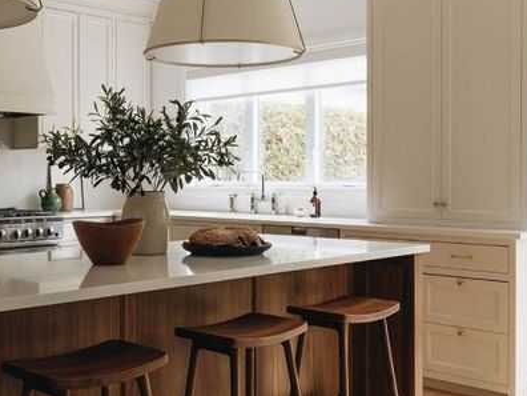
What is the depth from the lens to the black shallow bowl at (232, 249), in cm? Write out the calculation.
Edges: (183, 248), (269, 248)
Physical size across the line of sight ~ 32.0 cm
Apparent size = 269 - 183 = 86 px
Focal length ~ 760 px
Depth = focal length * physical size / apparent size = 760 * 32.0 / 86 = 282.8 cm
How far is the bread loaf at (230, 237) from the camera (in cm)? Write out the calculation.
Edges: (187, 238), (263, 241)
Physical size across the line of sight ~ 28.7 cm
Apparent size = sqrt((263 - 187)**2 + (241 - 238)**2) = 76 px
Depth = focal length * physical size / apparent size = 760 * 28.7 / 76 = 287.0 cm
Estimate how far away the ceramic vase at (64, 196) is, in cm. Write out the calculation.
Edges: (61, 183), (70, 212)
Physical size across the line of sight ~ 24.2 cm
Apparent size = sqrt((70 - 61)**2 + (212 - 183)**2) = 30 px
Depth = focal length * physical size / apparent size = 760 * 24.2 / 30 = 613.1 cm
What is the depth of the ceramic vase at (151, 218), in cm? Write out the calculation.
Edges: (145, 190), (145, 256)
Physical size across the line of sight ~ 24.8 cm
Apparent size = 256 - 190 = 66 px
Depth = focal length * physical size / apparent size = 760 * 24.8 / 66 = 285.6 cm
